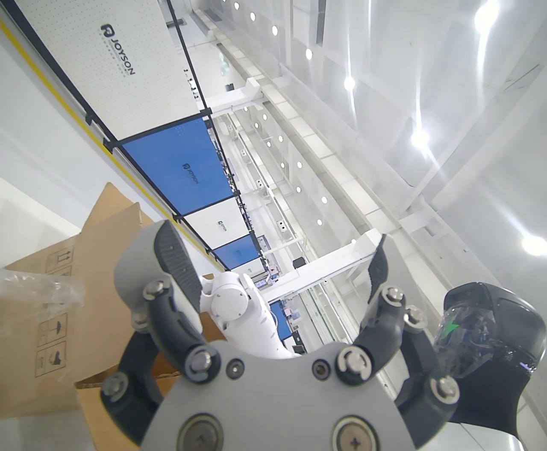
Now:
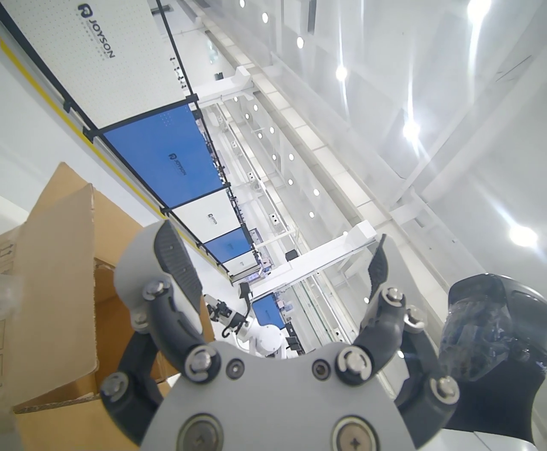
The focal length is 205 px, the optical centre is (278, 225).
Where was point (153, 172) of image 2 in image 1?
[167, 181]
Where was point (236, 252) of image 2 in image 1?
[244, 259]
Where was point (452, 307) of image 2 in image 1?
[446, 312]
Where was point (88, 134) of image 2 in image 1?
[108, 145]
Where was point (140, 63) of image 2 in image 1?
[158, 80]
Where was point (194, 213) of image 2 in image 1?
[205, 220]
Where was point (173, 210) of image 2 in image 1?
[185, 217]
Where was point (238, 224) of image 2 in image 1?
[247, 231]
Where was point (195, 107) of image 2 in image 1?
[207, 118]
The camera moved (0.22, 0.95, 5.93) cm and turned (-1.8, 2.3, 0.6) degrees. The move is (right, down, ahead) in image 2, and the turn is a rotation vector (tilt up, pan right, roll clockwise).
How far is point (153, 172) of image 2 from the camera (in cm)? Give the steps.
Match in image 1: (167, 181)
Lens distortion: small
Corrected for the turn = (167, 181) rotated by (1.8, -2.3, -0.6) degrees = (155, 174)
Shift in x = 155 - 153 = 2 px, too small to triangulate
Estimated depth ≈ 257.7 cm
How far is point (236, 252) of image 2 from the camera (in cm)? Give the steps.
Match in image 1: (244, 259)
Lens distortion: small
Corrected for the turn = (244, 259) rotated by (1.8, -2.3, -0.6) degrees = (236, 253)
Shift in y = 253 - 252 = 1 px, too small to triangulate
Estimated depth ≈ 547.8 cm
